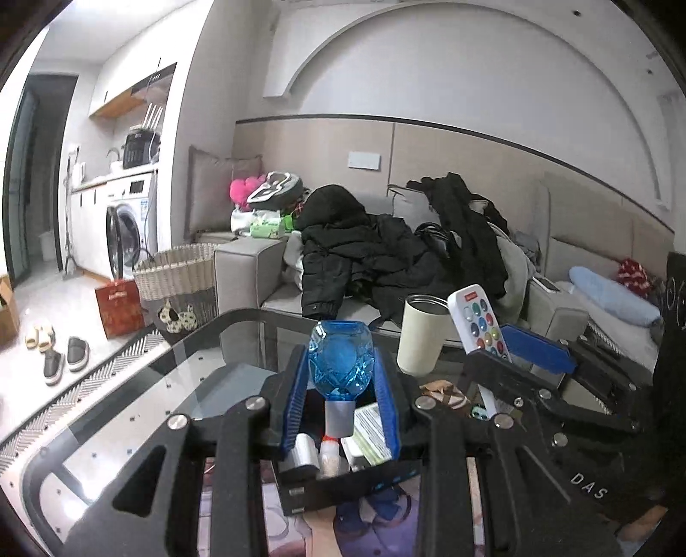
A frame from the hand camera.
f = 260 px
[request] If you measured from the camera, how much farther would point (387, 104) be than point (403, 384) in m?
[reply] That's about 1.156 m.
[request] If you measured from the camera, how much farther would point (205, 108) be than point (169, 281) in m?
[reply] That's about 0.182 m.
[request] If you measured from the camera, how much farther would point (509, 229) be than point (427, 432) in m?
[reply] That's about 1.197 m.
[request] How far away from the viewer does point (338, 183) sit in m?
[reply] Looks like 1.425 m.
[request] I want to know how far point (403, 384) is from point (427, 432). In m, please.
[reply] They're about 0.023 m apart.
